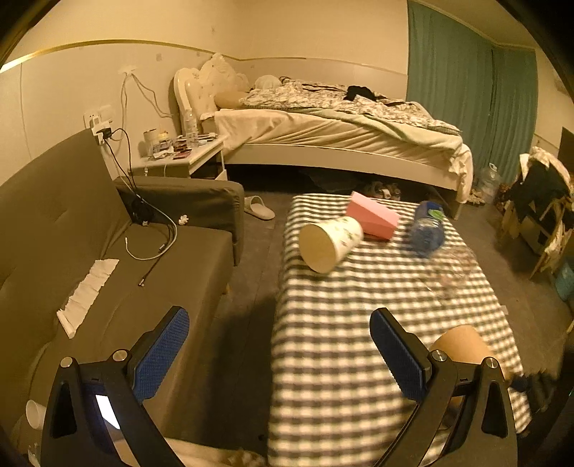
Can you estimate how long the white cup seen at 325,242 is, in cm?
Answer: 9.5 centimetres or so.
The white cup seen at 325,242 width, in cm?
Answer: 6.0 centimetres, roughly.
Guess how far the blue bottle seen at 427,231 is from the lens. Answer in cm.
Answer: Close to 31.6 centimetres.
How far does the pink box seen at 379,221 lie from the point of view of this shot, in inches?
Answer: Roughly 13.6 inches from the viewpoint.
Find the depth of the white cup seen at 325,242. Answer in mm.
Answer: Looks like 278 millimetres.
